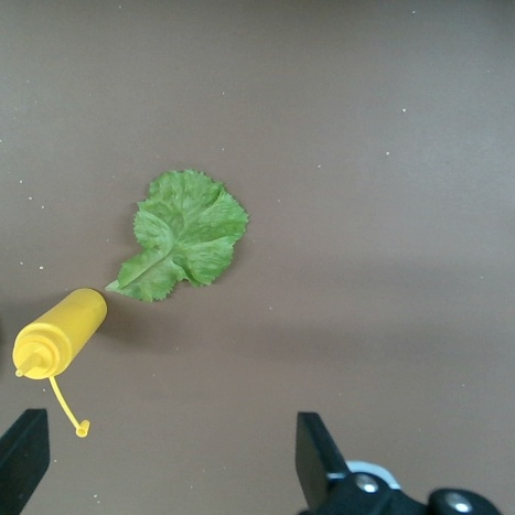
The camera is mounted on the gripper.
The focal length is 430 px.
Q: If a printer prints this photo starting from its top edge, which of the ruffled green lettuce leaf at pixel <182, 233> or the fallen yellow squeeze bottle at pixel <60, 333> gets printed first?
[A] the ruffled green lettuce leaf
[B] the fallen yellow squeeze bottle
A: [A]
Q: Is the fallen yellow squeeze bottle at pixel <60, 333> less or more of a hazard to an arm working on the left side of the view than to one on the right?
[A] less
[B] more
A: [B]
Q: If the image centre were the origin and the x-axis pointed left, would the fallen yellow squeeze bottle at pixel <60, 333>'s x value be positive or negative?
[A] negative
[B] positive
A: [B]
